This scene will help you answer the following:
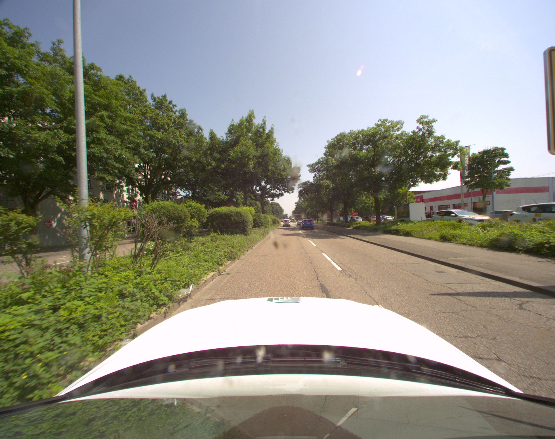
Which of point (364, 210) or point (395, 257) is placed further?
point (364, 210)

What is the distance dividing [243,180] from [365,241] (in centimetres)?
1129

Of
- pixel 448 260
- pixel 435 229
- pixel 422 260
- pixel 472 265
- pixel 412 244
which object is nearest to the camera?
pixel 472 265

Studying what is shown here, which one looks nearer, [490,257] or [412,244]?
[490,257]

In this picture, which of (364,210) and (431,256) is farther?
(364,210)

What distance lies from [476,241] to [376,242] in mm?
4326

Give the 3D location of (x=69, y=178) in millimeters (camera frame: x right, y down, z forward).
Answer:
(-13519, -2501, 13278)

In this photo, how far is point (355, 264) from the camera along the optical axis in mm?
6875

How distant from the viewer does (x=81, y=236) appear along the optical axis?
4240 mm

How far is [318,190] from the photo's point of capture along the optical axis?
3421cm

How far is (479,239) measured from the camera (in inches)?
353

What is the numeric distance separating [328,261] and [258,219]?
19758 mm

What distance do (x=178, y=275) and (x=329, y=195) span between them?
32867 millimetres

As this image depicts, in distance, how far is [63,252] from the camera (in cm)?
1283

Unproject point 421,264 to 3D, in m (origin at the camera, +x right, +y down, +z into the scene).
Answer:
(4.61, 1.50, 6.83)

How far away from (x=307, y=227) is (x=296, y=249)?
19118mm

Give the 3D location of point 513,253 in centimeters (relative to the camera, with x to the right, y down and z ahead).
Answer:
(812, 120, 726)

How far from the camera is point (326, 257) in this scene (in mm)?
8333

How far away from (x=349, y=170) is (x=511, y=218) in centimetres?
1097

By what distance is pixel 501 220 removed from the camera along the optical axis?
1101 centimetres

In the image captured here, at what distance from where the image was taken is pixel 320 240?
1525 centimetres

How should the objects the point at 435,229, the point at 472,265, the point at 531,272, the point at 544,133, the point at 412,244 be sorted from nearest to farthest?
1. the point at 544,133
2. the point at 531,272
3. the point at 472,265
4. the point at 412,244
5. the point at 435,229

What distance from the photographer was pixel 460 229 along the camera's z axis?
34.5 ft
